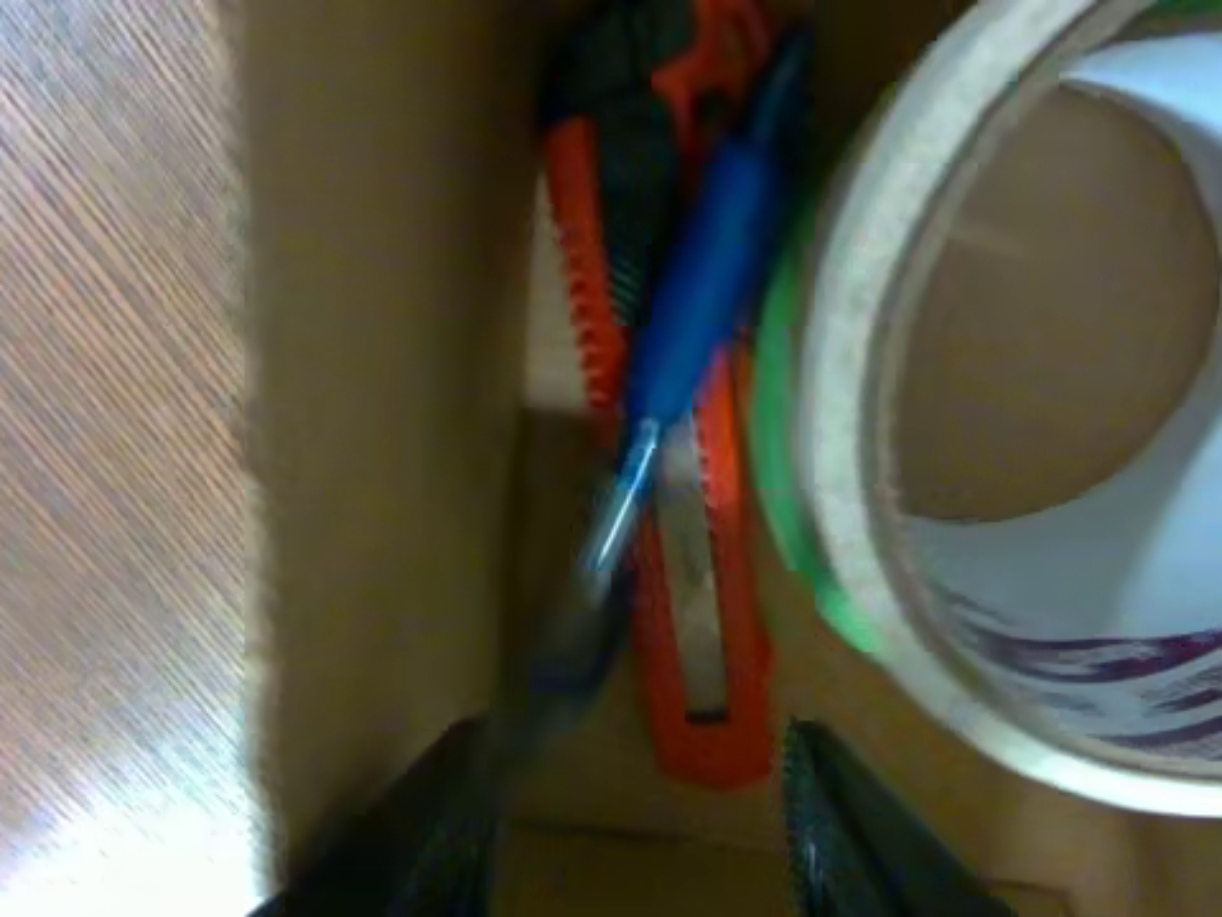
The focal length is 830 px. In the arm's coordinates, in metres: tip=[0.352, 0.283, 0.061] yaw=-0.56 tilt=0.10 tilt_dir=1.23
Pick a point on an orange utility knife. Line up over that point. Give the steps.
Orange utility knife: pixel (703, 612)
Spot straight below the gripper: (652, 536)
Gap right in the picture ≈ 0.010 m
Gap up in the picture ≈ -0.016 m
Picture right, in the arm's axes = (cos(yaw), sin(yaw)) = (cos(-0.56), sin(-0.56)) = (0.847, -0.531)
Picture up, in the arm's axes = (-sin(yaw), cos(yaw)) = (0.531, 0.847)
Move = gap right × picture right + gap up × picture up = 0.010 × (0.847, -0.531) + (-0.016) × (0.531, 0.847) = (0.000, -0.019) m
New position = tip + move = (0.352, 0.283) + (0.000, -0.019) = (0.352, 0.264) m
Length of the move = √(0.000² + (-0.019)²) = 0.019 m
Lined up already (within 0.02 m)? 0.019 < 0.02, so yes
